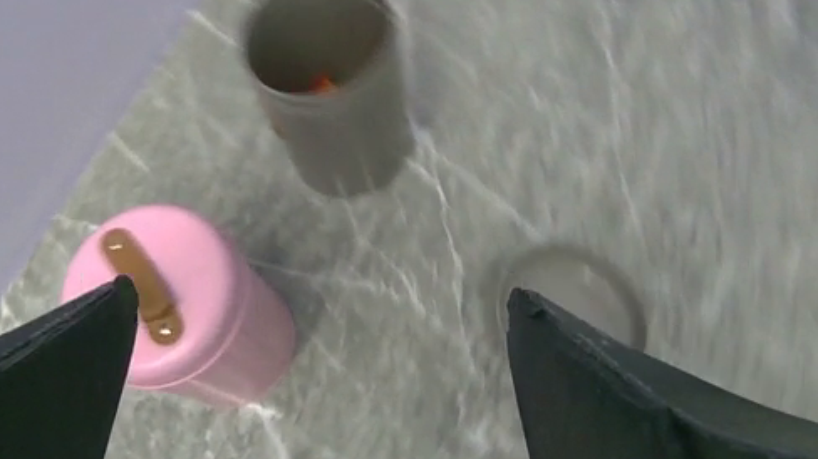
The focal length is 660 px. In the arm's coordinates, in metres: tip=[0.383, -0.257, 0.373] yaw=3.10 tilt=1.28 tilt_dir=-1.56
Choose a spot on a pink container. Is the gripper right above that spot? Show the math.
Pink container: pixel (223, 349)
Where the gripper would land: (423, 439)
Offset right in the picture ≈ -0.104 m
Offset up in the picture ≈ 0.038 m
Picture right, in the arm's axes = (cos(yaw), sin(yaw)) = (cos(3.10), sin(3.10)) = (-0.999, 0.042)
Picture up, in the arm's axes = (-sin(yaw), cos(yaw)) = (-0.042, -0.999)
Move = offset right · picture right + offset up · picture up = -0.104 · (-0.999, 0.042) + 0.038 · (-0.042, -0.999) = (0.102, -0.042) m
New position = tip + move = (0.383, -0.257) + (0.102, -0.042) = (0.485, -0.299) m
Length of the move = √(0.102² + (-0.042)²) = 0.110 m
Lined up (within 0.02 m)? 0.110 ≥ 0.02, so no
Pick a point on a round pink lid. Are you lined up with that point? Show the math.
Round pink lid: pixel (190, 253)
Where the gripper would land: (423, 439)
Offset right in the picture ≈ -0.121 m
Offset up in the picture ≈ 0.089 m
Picture right, in the arm's axes = (cos(yaw), sin(yaw)) = (cos(3.10), sin(3.10)) = (-0.999, 0.042)
Picture up, in the arm's axes = (-sin(yaw), cos(yaw)) = (-0.042, -0.999)
Move = offset right · picture right + offset up · picture up = -0.121 · (-0.999, 0.042) + 0.089 · (-0.042, -0.999) = (0.117, -0.094) m
New position = tip + move = (0.383, -0.257) + (0.117, -0.094) = (0.500, -0.351) m
Length of the move = √(0.117² + (-0.094)²) = 0.150 m
Lined up (within 0.02 m)? 0.150 ≥ 0.02, so no
